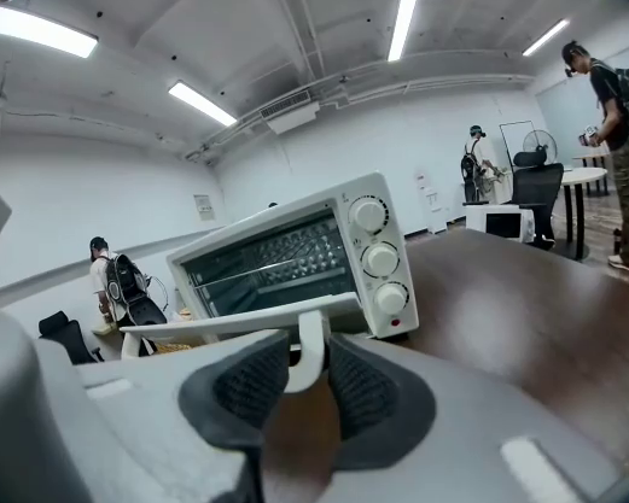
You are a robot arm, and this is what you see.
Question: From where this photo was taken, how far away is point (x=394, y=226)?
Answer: approximately 0.7 ft

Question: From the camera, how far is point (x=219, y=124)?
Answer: approximately 9.0 ft

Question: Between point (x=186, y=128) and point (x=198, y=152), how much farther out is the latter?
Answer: approximately 1.8 ft

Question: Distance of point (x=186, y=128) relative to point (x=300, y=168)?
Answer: approximately 7.5 ft

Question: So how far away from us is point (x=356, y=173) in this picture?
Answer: approximately 10.8 ft

